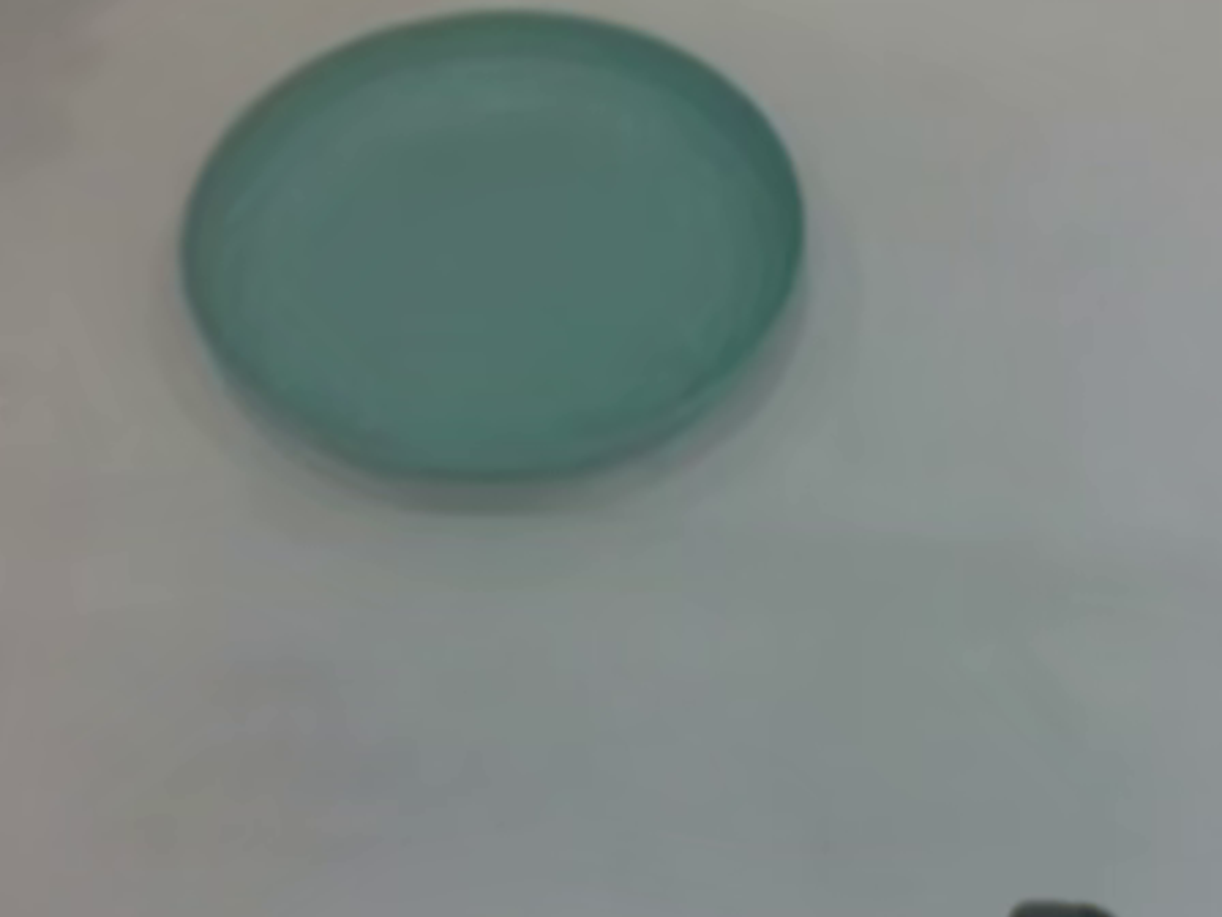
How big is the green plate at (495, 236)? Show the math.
Actual span ≈ 20.2 cm
Opposite edges: (181, 246), (803, 246)
Span in the image = 803 - 181 = 622 px
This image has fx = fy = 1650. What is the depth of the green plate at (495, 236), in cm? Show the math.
Depth = focal length · actual span / span in the image = 1650 · 20.2 / 622 = 53.6 cm
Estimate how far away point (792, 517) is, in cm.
50.9
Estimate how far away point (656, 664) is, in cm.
48.2
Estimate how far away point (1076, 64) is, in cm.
61.1
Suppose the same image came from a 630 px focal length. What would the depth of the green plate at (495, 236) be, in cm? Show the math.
Depth = focal length · actual span / span in the image = 630 · 20.2 / 622 = 20.5 cm
